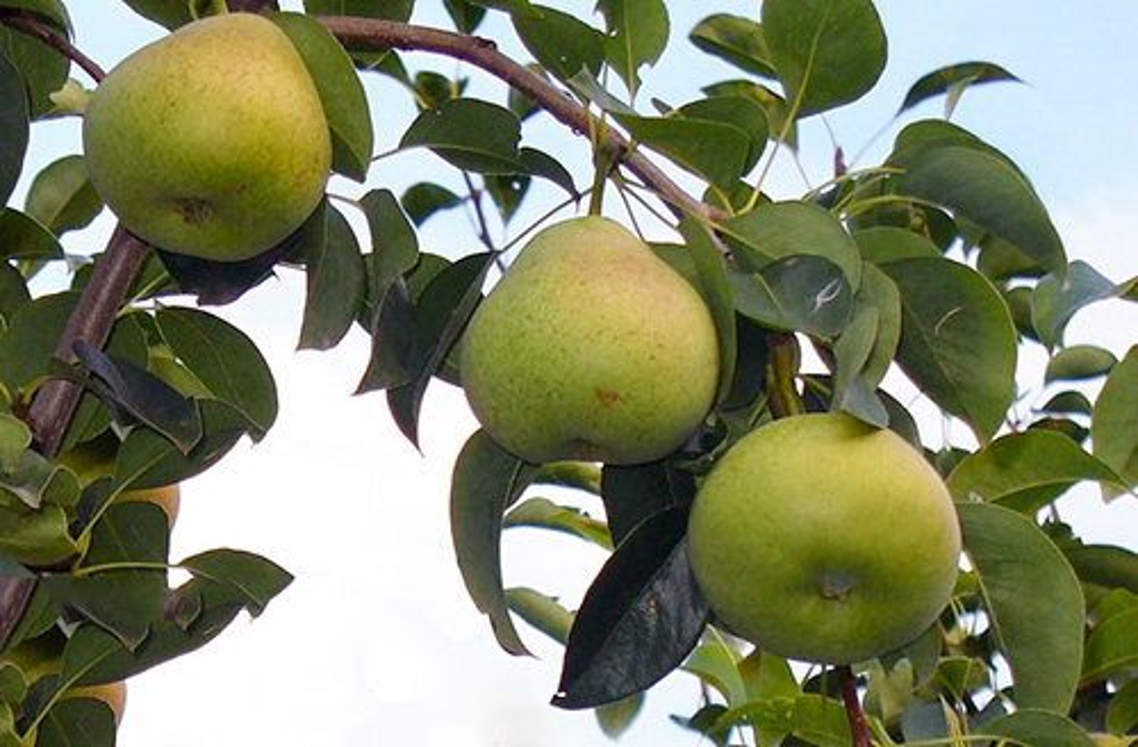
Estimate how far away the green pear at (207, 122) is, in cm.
151.1
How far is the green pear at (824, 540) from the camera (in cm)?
149.3
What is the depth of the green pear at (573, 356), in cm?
149.9
